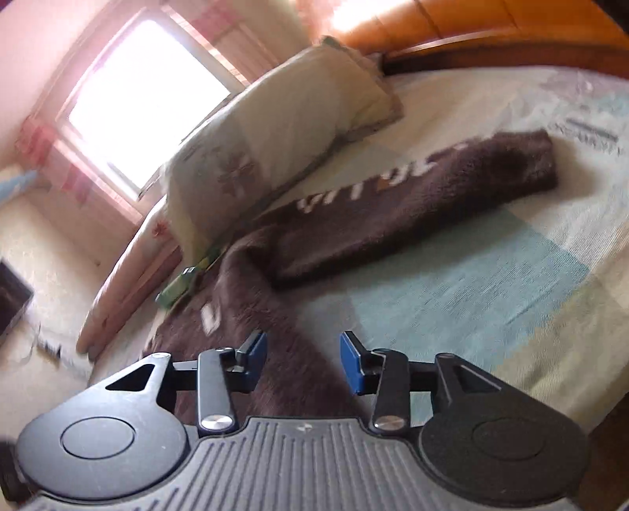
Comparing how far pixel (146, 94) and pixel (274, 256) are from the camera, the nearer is pixel (274, 256).
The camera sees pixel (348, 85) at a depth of 55.9cm.
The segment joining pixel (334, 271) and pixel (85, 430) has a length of 31.7cm.
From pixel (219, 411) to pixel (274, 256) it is 35.1cm.
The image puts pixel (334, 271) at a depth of 34.8cm.
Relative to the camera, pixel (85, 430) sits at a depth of 4.5cm.
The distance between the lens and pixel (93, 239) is 241.2cm.
